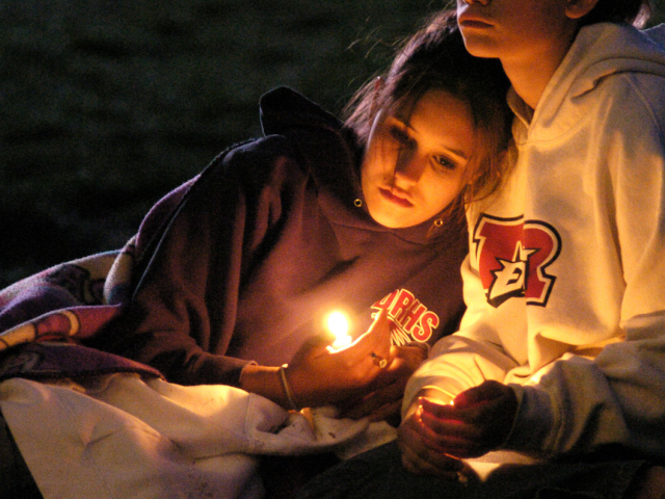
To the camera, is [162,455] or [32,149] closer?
[162,455]

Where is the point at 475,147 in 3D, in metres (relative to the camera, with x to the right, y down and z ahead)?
(0.40, -0.29, 6.23)

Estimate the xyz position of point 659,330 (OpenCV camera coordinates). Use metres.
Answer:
(0.74, 0.18, 5.05)

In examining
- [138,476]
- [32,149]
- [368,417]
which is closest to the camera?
[138,476]

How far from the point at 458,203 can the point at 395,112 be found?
42cm

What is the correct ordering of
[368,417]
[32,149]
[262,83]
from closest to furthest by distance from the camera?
[368,417] → [32,149] → [262,83]

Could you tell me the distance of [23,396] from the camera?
5444mm

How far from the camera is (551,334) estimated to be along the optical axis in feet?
18.3

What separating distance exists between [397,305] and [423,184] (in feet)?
1.63

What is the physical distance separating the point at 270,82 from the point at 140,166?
4.96m

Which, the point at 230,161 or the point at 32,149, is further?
the point at 32,149

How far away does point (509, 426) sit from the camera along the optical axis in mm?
5051

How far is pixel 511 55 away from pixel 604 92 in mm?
466

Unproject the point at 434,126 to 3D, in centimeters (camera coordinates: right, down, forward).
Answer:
(28, -34, 622)

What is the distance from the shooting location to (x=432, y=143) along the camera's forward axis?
625 cm

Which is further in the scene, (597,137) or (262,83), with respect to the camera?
(262,83)

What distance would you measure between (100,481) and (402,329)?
154 centimetres

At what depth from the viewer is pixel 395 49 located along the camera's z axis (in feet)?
22.6

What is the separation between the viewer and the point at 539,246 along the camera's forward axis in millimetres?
5711

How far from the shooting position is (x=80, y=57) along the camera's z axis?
21.9m

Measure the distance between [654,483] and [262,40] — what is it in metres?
18.9

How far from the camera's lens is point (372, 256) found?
6.64 m

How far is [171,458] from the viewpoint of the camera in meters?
5.65
